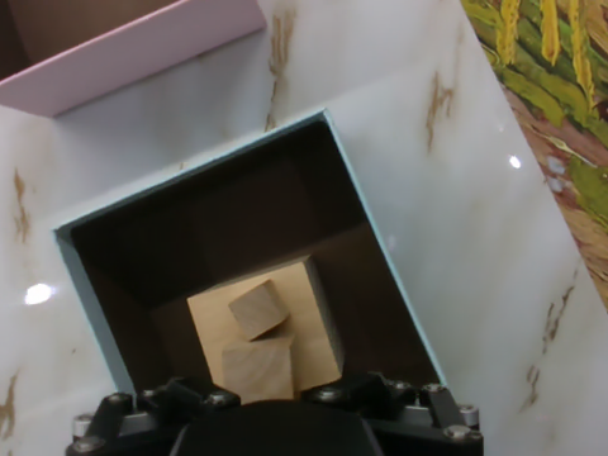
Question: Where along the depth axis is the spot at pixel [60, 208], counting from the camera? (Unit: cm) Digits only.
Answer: 34.2

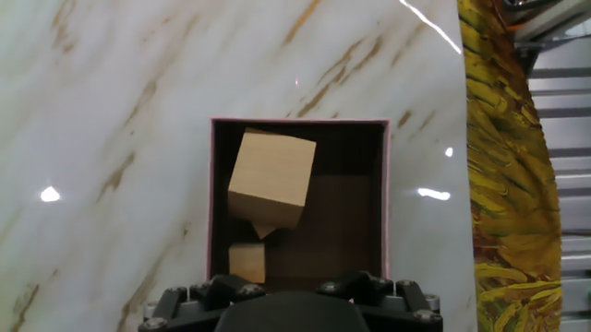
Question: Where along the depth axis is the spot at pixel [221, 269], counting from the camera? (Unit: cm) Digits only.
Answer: 38.1

